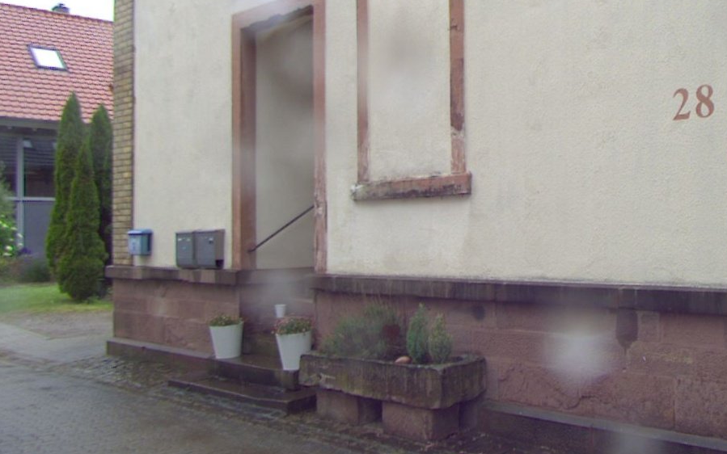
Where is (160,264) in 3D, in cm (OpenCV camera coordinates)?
(-245, 44, 1039)

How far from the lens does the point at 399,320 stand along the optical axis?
270 inches

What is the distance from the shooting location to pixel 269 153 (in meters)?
9.30

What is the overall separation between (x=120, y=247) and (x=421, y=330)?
5.97 meters

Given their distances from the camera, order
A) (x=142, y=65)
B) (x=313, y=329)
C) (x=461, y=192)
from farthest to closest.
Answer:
(x=142, y=65), (x=313, y=329), (x=461, y=192)

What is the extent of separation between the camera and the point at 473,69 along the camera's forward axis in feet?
21.2

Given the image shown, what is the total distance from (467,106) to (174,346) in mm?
5208

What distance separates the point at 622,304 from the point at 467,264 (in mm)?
1484

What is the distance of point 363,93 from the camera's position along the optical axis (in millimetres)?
7498

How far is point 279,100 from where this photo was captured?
30.9ft

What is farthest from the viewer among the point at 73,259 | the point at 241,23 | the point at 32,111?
the point at 32,111

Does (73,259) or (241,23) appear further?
(73,259)

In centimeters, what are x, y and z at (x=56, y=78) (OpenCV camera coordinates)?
(-1057, -502, 2985)

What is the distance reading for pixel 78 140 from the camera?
18.7 m

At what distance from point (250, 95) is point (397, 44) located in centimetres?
248

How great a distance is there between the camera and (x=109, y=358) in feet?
35.2

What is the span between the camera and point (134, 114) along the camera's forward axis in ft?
35.7

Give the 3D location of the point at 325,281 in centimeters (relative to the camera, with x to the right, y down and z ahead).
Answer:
(-33, 49, 773)

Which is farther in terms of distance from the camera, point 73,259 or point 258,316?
point 73,259

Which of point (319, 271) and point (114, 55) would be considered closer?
point (319, 271)

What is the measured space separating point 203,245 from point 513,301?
14.6ft

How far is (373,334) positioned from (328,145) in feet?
6.66

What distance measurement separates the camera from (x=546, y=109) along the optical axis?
5.93 m
